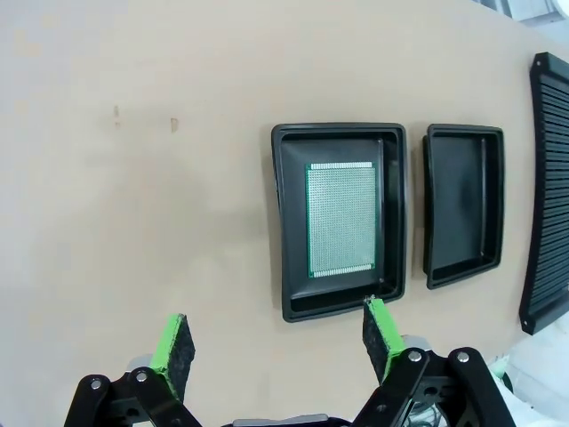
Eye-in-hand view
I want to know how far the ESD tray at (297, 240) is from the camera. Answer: approximately 0.322 m
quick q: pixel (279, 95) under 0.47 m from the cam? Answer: yes
